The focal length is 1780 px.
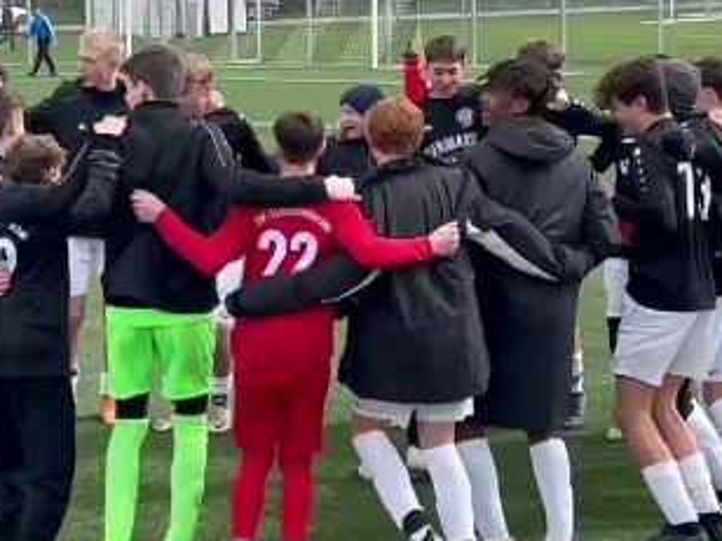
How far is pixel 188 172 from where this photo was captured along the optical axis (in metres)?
6.13

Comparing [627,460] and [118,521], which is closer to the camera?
[118,521]

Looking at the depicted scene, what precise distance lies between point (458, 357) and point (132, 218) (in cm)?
123

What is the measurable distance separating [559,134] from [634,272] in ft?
2.08

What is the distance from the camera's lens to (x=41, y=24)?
41.4 metres

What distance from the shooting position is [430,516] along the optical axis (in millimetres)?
7361

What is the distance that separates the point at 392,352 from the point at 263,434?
522mm

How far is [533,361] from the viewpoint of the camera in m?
6.35

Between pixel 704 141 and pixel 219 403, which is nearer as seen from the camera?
pixel 704 141

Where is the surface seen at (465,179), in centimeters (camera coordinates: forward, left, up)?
(612, -36, 31)

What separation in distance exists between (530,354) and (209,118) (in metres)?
1.84

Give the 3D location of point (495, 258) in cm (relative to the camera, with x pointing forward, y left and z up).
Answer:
(626, -47, 4)

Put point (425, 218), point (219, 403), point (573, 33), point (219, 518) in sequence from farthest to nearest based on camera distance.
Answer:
point (573, 33), point (219, 403), point (219, 518), point (425, 218)

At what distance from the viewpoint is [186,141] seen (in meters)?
6.13

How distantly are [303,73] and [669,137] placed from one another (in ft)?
118

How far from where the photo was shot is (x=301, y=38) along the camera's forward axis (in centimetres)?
4829

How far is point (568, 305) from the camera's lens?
6.40 metres

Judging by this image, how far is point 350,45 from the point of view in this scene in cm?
4760

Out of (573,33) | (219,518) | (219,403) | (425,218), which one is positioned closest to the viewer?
(425,218)

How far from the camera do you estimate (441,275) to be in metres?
6.01

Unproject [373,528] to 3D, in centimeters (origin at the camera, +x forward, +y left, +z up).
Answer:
(717, -5, -103)

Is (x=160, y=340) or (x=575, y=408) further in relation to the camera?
(x=575, y=408)

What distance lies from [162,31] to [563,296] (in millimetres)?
41674
